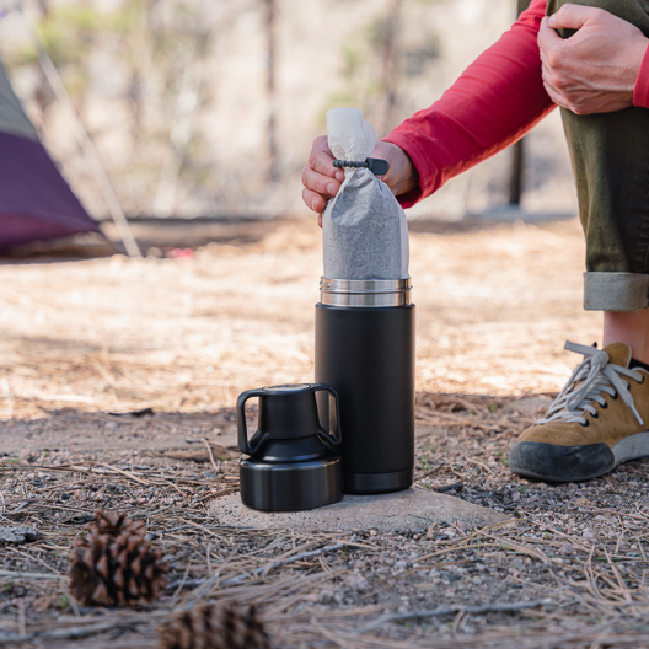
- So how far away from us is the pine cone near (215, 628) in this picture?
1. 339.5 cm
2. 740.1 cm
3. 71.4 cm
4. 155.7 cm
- 3. 71.4 cm
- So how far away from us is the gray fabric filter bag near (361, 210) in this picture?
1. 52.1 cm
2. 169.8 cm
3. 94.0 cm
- 3. 94.0 cm
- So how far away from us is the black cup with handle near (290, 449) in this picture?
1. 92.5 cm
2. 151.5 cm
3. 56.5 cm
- 1. 92.5 cm
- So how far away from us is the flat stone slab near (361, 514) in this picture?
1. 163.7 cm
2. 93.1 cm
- 2. 93.1 cm
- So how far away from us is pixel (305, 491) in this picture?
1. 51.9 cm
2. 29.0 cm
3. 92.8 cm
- 3. 92.8 cm
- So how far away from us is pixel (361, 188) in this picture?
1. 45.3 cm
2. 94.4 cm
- 2. 94.4 cm
